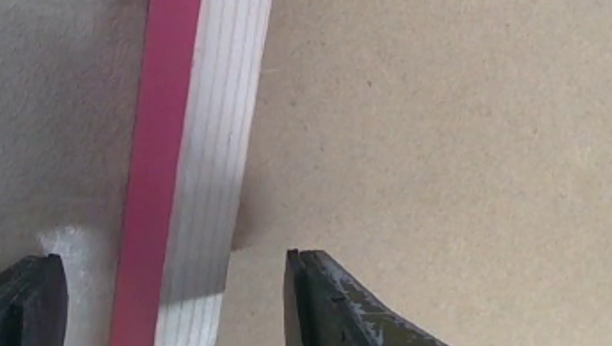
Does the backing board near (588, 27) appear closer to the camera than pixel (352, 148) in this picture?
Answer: No
